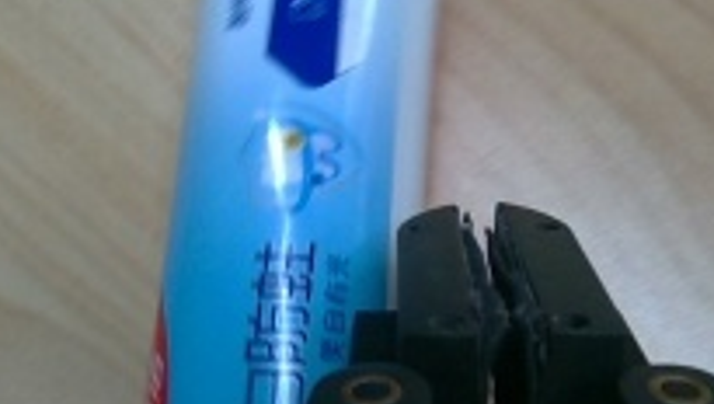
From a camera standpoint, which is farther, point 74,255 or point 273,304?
point 74,255

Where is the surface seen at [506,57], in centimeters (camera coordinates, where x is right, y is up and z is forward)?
(2.9, 2.8, 14.4)

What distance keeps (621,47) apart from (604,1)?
1.0 centimetres

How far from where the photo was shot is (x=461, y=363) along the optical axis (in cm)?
7.5

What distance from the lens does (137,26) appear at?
0.521 ft

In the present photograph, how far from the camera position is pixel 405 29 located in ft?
0.40

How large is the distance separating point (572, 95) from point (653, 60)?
17 millimetres

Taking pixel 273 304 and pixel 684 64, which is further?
pixel 684 64

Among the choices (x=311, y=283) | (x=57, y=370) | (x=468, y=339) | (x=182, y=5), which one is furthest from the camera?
(x=182, y=5)

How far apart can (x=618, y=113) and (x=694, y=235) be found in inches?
1.03

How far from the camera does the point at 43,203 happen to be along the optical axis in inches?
5.84

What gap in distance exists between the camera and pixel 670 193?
0.13m

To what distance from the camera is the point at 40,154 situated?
15.2 cm

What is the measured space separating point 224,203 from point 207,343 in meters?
0.02

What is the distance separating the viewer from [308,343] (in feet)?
0.30

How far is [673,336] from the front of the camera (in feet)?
0.40

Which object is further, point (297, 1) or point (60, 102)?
point (60, 102)

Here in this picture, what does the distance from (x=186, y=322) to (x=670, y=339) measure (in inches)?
3.06

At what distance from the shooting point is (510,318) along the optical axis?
0.08 meters

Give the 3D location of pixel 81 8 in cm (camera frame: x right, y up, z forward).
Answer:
(-5.7, 4.0, 16.3)

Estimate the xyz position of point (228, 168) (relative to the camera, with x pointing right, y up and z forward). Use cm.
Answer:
(-1.9, 0.5, 11.5)

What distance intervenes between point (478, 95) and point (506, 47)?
1.2 centimetres

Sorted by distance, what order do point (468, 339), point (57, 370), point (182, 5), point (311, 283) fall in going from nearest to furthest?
point (468, 339) < point (311, 283) < point (57, 370) < point (182, 5)
